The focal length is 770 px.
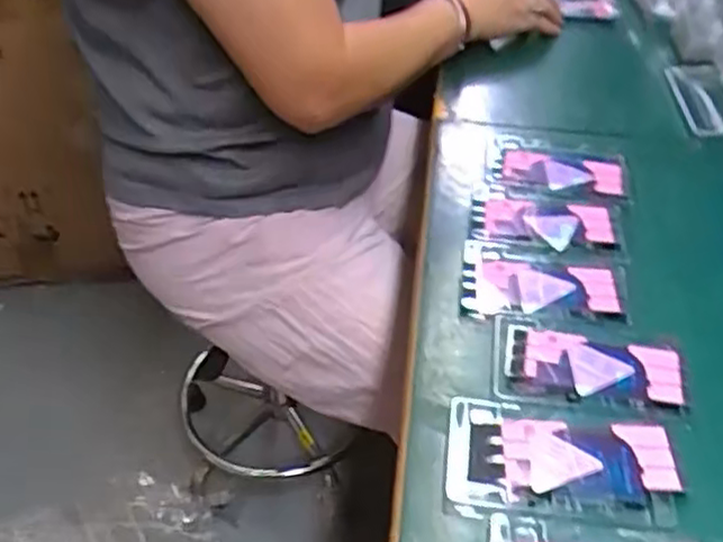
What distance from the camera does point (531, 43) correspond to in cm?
87.8

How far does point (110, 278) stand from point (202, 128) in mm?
843

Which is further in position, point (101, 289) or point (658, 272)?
point (101, 289)

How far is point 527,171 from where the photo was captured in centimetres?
66.2

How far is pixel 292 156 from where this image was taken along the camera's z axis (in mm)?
773

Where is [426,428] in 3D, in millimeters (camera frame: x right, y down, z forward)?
(40, 96, 468)

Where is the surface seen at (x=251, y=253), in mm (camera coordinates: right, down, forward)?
(-114, -18, 800)

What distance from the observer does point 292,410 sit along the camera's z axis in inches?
48.01

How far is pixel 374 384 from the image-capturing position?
2.591 feet

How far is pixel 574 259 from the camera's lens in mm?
576

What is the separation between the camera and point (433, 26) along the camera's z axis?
0.746 m

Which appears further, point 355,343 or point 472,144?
point 355,343

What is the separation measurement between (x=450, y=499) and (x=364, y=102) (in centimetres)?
41.9

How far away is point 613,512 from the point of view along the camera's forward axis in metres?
0.426

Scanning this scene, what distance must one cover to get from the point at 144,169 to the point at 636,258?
493 mm

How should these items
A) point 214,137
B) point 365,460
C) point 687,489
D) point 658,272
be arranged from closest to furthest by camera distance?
1. point 687,489
2. point 658,272
3. point 214,137
4. point 365,460

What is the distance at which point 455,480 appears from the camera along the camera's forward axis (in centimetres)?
43.0

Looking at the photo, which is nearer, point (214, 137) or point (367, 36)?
point (367, 36)

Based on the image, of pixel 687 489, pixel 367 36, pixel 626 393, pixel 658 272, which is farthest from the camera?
pixel 367 36

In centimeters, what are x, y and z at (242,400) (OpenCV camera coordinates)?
(-20.2, 22.0, 130.7)

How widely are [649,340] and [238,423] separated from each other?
3.046ft

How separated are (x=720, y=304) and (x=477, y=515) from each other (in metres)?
0.260

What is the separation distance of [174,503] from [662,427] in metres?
0.873
